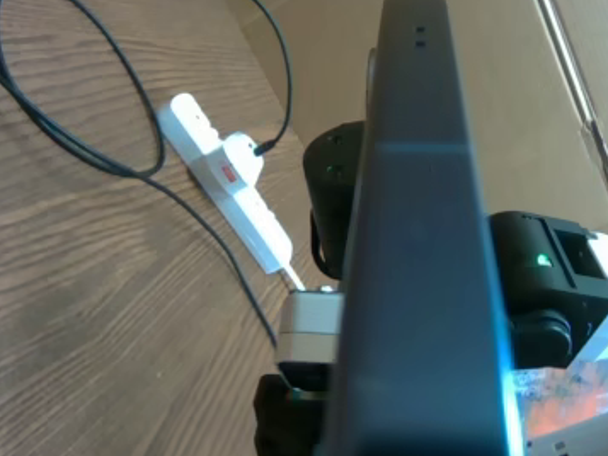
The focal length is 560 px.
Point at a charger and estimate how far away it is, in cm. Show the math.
Position in the image: (225, 165)
Opposite edges: (177, 95), (292, 251)
Size in pixels = √((292 − 177)² + (251 − 95)²) = 194 px
Actual size ≈ 20.2 cm
Distance from the camera = focal length × actual size / size in pixels = 560 × 20.2 / 194 = 58.3 cm
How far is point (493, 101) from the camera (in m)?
0.865
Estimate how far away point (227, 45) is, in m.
0.794
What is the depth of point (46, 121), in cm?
38.9
